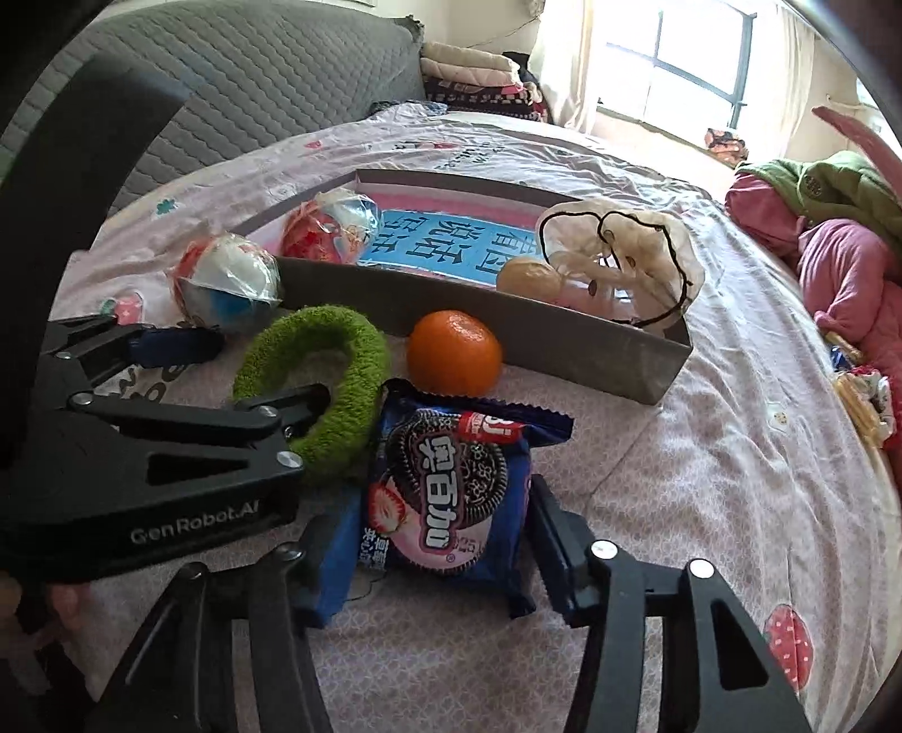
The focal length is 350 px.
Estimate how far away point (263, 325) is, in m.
0.165
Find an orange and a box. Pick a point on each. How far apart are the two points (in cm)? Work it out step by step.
Orange: at (452, 352), depth ≈ 13.1 cm
Box: at (627, 362), depth ≈ 14.4 cm
Gap in the image plane ≈ 8.1 cm
Depth gap = 14.4 − 13.1 = 1.3 cm
Straight-line distance = √(gap in the image plane² + depth gap²) = √(8.1² + 1.3²) = 8.2 cm
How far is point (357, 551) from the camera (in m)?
0.094
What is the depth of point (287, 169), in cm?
38.4
